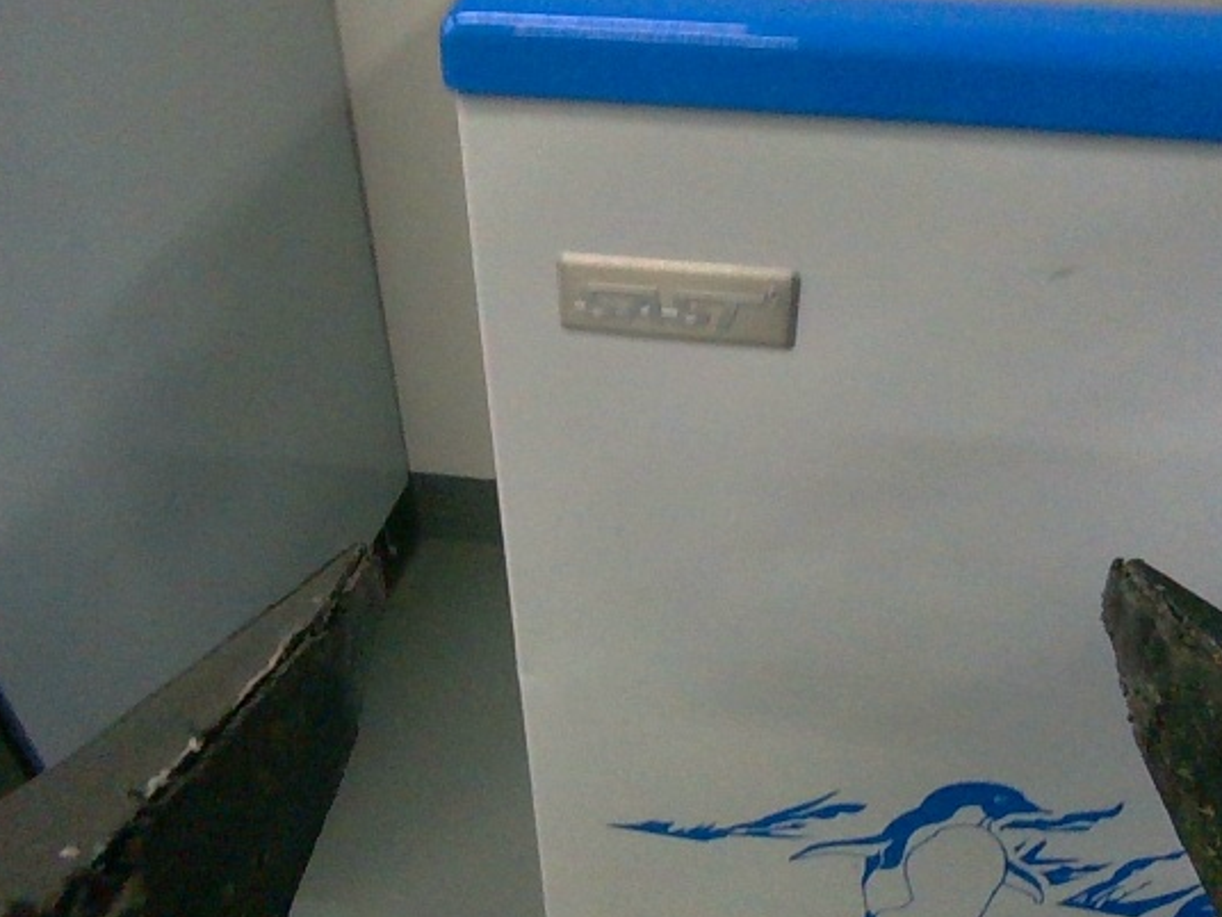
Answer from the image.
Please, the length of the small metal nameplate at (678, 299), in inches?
2.9
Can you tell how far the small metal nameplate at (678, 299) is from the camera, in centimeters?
27.8
